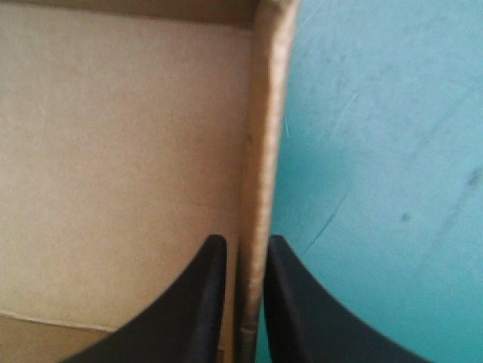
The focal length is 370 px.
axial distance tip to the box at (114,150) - 6.9 centimeters
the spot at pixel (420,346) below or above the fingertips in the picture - Below
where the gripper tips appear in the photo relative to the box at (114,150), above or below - Below
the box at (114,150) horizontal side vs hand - Left
